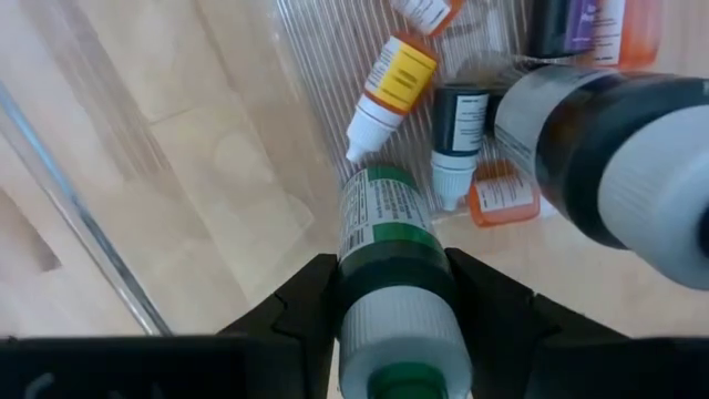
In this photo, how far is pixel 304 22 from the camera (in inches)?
4.87

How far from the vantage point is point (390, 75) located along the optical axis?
118 mm

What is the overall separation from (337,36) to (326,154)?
0.043 metres

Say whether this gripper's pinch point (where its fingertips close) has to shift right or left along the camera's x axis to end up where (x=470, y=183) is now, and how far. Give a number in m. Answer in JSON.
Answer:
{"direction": "right", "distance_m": 0.031}

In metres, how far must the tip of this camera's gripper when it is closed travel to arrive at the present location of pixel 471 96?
0.057

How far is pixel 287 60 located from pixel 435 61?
0.173 ft

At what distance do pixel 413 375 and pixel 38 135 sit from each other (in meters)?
0.183

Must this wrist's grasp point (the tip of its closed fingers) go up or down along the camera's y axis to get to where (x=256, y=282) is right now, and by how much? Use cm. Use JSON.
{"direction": "down", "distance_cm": 2.0}

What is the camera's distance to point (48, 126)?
150 mm

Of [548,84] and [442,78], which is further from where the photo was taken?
[442,78]

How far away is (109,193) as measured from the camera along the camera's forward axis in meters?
0.160

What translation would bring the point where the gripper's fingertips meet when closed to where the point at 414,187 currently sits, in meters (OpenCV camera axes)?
(0.009, -0.023, 0.015)

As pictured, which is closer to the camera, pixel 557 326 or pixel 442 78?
pixel 557 326

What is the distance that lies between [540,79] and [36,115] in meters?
0.191

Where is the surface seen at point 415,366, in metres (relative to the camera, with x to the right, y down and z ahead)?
(0.010, 0.029, 0.062)

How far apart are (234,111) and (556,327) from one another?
0.416ft

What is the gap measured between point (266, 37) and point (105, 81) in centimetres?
6.9

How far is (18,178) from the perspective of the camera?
6.38 inches

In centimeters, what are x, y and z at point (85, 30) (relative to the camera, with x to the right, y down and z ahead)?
(-10.2, -6.4, 13.3)

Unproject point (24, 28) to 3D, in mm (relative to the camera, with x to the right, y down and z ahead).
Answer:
(-126, -66, 135)

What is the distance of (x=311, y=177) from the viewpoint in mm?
147

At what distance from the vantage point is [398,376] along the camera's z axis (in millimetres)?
60

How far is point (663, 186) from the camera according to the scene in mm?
50

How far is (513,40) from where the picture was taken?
0.390 feet

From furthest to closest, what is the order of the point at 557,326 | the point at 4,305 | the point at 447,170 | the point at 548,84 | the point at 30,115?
the point at 4,305 > the point at 30,115 > the point at 447,170 > the point at 548,84 > the point at 557,326

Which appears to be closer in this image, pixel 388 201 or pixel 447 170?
pixel 388 201

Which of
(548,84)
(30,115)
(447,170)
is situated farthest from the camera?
(30,115)
